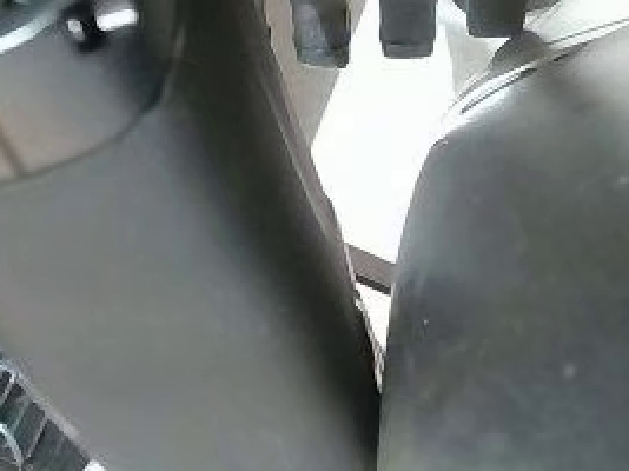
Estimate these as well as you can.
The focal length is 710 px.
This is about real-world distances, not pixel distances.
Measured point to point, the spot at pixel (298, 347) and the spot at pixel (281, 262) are 1 cm apart.
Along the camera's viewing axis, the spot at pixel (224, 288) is 6 cm out.
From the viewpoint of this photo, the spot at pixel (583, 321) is 7 cm away.
